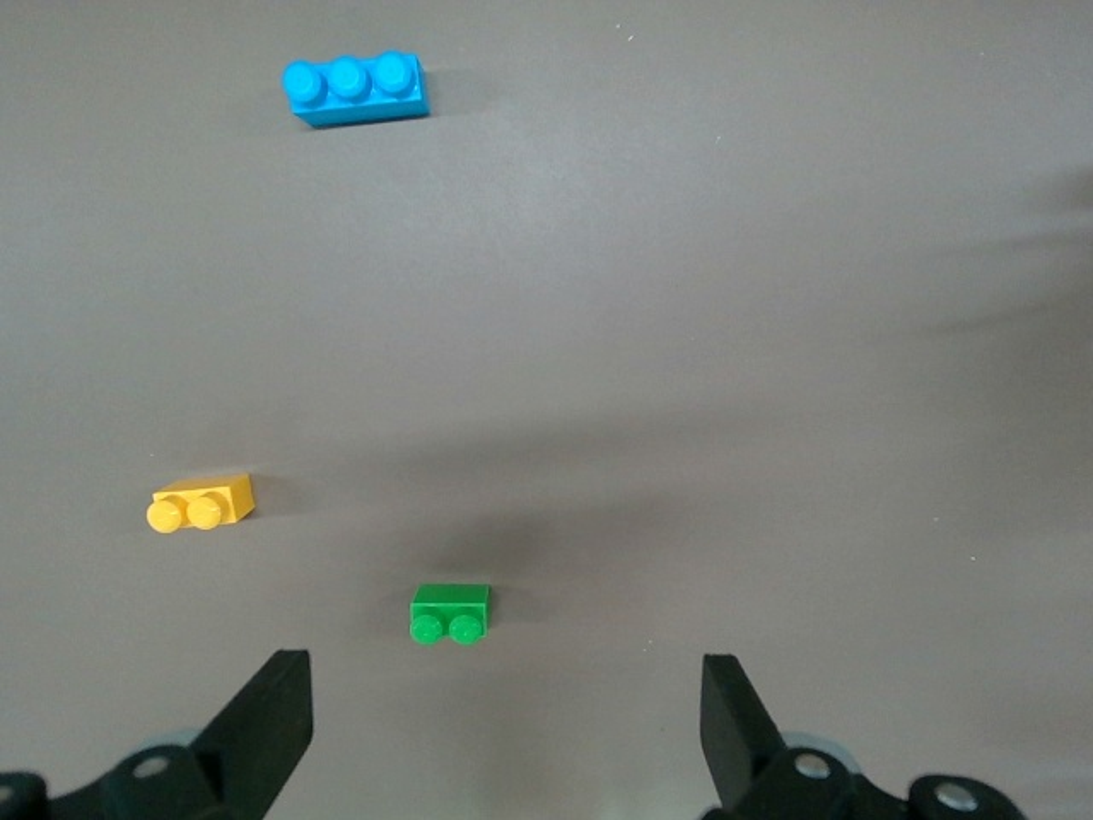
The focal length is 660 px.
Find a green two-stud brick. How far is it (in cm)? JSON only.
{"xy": [453, 610], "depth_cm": 54.6}
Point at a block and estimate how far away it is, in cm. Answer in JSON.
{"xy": [350, 89], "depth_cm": 45.8}
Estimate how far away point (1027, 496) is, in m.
0.584
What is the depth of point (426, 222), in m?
0.525
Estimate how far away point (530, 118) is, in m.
0.513
